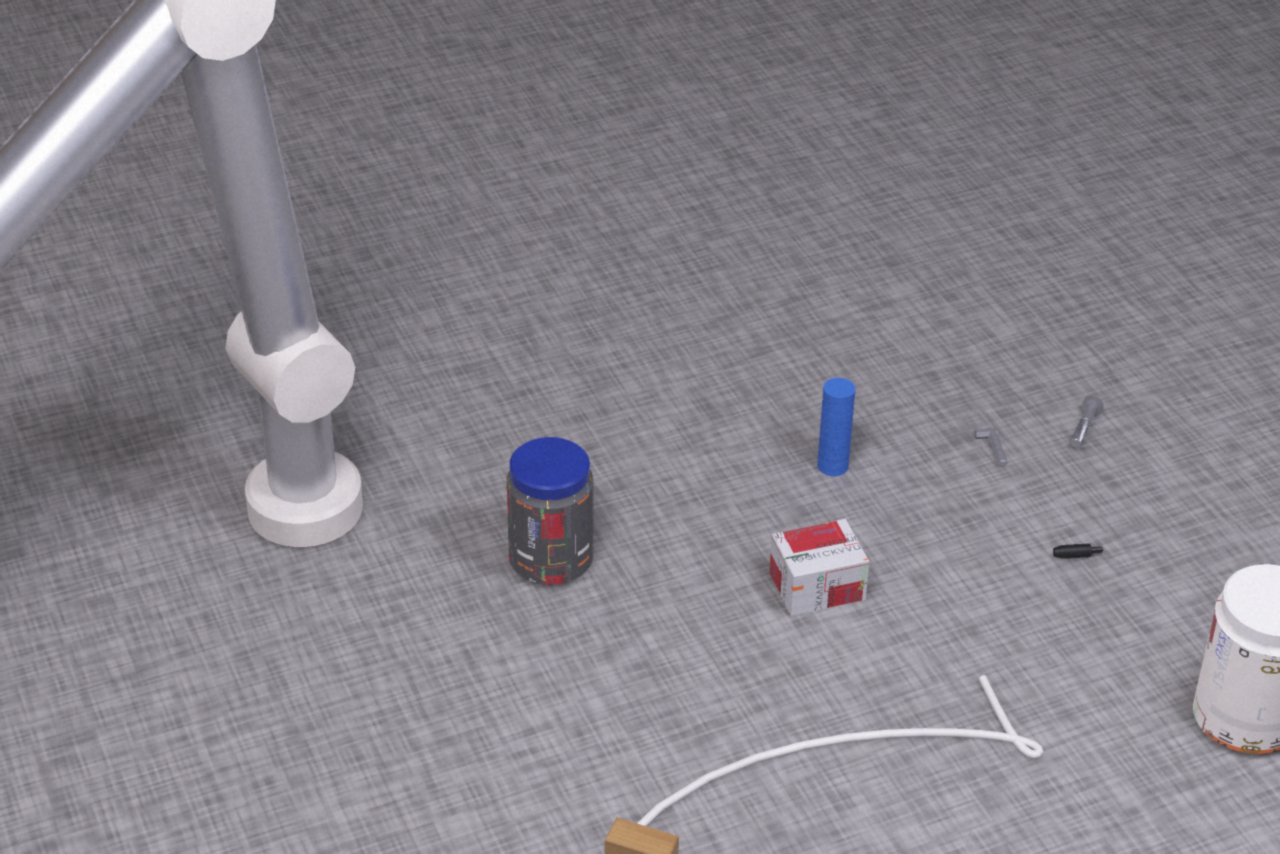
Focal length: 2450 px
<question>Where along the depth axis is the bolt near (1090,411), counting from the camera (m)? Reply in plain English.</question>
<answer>Depth: 2.21 m.</answer>
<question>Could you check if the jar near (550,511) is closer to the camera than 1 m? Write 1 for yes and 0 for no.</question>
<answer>0</answer>
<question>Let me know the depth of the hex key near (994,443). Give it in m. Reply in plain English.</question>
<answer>Around 2.19 m.</answer>
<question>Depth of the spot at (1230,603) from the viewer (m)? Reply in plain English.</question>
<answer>Depth: 1.85 m.</answer>
